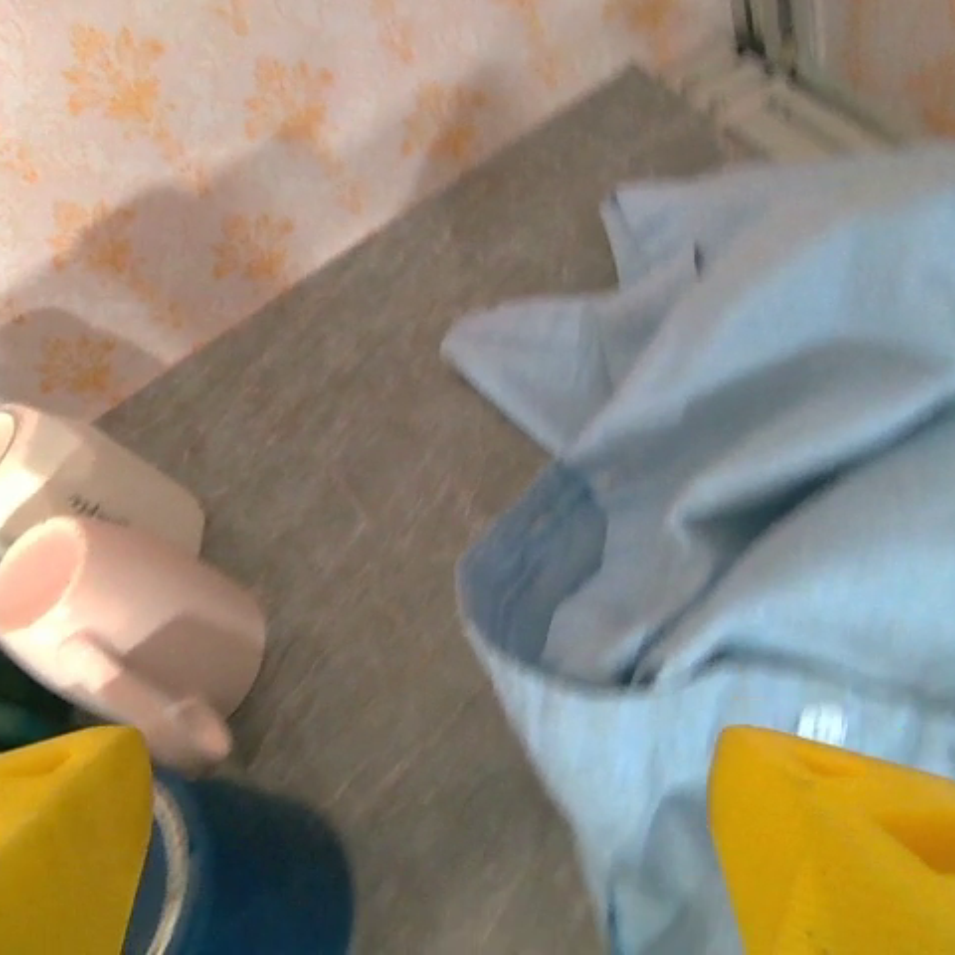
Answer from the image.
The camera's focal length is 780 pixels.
Query: If the picture were reflected across its vertical centre line, is the dark blue mug near (251, 886) then to the right or left of the white mug near (62, 488)? Return JSON.
Result: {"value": "left"}
Query: If the image were wrongly displayed as its mirror image, which way would one look from the white mug near (62, 488) to find the dark blue mug near (251, 886), left or right? Return JSON.
Result: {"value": "left"}
Query: Which image half, left or right, should the arm drop a lid in so it is on the other side from the part of the blue cloth near (818, 458)? Return JSON.
Result: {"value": "left"}
Query: Does the pale pink mug near (122, 627) appear somewhere other than right of the photo's centre? Return JSON.
Result: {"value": "yes"}
Query: To crop the dark blue mug near (251, 886) out of the photo while keeping the pale pink mug near (122, 627), which edge should you trim from: bottom or top? Return JSON.
Result: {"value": "bottom"}
